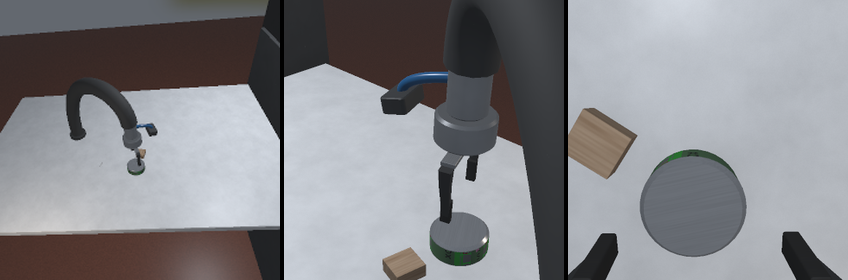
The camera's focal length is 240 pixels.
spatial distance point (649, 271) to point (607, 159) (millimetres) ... 123
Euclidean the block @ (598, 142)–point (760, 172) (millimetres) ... 142
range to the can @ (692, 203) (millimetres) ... 185
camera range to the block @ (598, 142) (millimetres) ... 187
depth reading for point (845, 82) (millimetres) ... 211
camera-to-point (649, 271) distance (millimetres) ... 231
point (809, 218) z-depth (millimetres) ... 230
